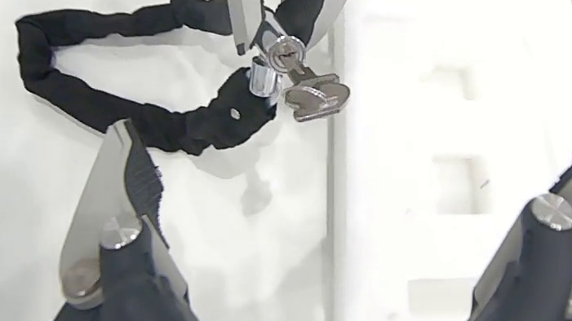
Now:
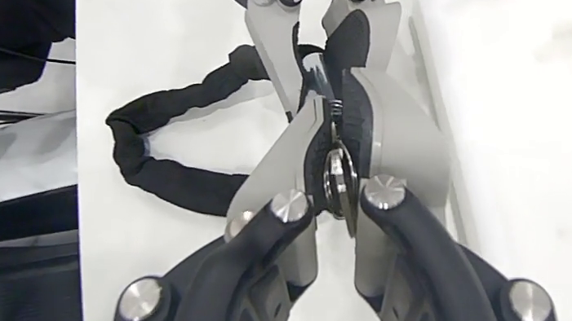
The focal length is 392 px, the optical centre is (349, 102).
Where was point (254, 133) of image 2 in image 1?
[171, 75]
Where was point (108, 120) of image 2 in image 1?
[18, 22]
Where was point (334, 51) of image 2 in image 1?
[289, 10]
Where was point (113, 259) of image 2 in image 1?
out of view
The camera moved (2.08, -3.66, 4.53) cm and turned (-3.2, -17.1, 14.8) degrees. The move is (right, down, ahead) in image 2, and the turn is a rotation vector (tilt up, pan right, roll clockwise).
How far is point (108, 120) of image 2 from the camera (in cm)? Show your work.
Same point in image 1: (18, 22)
Lens distortion: too large to triangulate
Estimated depth ≈ 31.7 cm
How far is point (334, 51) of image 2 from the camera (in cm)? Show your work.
Same point in image 1: (289, 10)
Lens distortion: small
Corrected for the turn = (289, 10) rotated by (3.2, 17.1, -14.8) degrees = (381, -9)
Shift in y = -9 - 51 = -60 px
Pixels from centre = -9 - 102 = -111 px
Depth = (focal length * move down - pixels from centre * move ahead) / shift = (392 * (-3.66) - (-111) * 4.53) / (-60) = (-1434.72 - (-502.83)) / (-60) = -931.89 / (-60) = 15.5 cm
